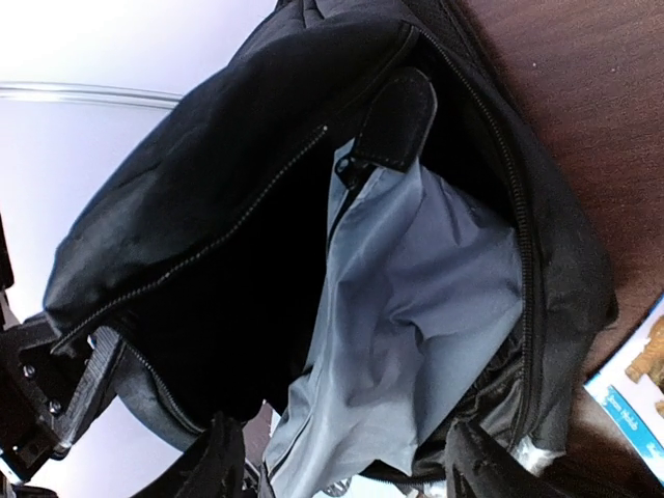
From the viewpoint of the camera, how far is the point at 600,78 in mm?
132

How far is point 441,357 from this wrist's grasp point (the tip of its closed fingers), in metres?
0.06

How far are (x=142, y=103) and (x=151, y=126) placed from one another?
5.7 centimetres

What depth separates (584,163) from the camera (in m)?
0.14

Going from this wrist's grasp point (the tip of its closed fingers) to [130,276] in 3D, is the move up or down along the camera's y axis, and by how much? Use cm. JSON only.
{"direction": "up", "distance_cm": 4.5}

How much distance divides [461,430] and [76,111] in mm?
820

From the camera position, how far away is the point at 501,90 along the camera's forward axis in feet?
0.60

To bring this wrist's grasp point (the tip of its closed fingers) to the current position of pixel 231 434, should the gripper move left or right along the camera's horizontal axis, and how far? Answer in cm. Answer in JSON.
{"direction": "left", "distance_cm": 3.1}

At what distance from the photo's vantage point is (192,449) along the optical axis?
72 millimetres

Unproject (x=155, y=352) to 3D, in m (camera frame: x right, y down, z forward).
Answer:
(-0.077, 0.045, 0.131)

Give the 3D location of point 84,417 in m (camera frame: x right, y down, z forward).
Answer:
(-0.117, 0.079, 0.121)

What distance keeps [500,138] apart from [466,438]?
9.6 centimetres

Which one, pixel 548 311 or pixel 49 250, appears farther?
pixel 49 250

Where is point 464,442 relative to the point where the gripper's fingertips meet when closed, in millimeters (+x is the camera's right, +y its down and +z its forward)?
(30, -5, -17)

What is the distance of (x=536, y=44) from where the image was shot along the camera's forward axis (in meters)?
0.16

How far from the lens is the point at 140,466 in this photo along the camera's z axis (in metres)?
0.56

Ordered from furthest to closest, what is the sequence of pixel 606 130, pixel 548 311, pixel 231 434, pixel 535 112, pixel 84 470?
pixel 84 470, pixel 535 112, pixel 606 130, pixel 548 311, pixel 231 434

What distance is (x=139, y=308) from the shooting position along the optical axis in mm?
128

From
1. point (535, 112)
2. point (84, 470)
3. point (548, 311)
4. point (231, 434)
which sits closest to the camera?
point (231, 434)

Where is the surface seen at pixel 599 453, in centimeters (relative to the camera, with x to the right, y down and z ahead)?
(13.6, 10.7, 12.5)

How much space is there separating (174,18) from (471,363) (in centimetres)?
58.3

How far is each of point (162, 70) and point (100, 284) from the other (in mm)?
637

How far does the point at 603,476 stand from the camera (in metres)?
0.12

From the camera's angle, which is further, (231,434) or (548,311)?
(548,311)

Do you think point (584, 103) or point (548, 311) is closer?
point (548, 311)

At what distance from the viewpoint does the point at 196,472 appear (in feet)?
0.21
